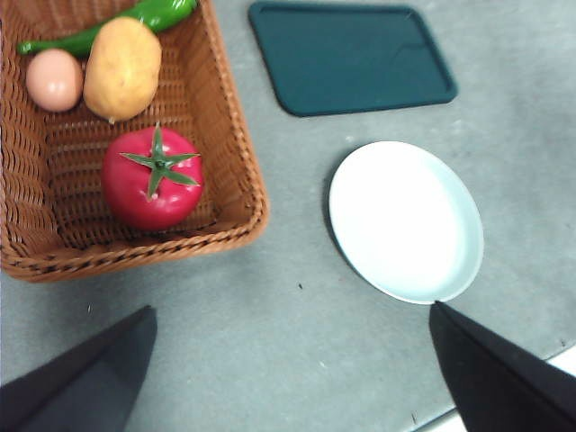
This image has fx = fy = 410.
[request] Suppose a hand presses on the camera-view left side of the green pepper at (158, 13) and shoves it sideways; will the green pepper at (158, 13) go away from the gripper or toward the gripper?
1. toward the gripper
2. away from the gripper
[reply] 1
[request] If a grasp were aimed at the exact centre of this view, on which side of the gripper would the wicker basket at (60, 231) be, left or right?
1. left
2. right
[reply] 1
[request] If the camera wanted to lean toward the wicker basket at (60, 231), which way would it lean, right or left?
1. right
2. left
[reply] 2
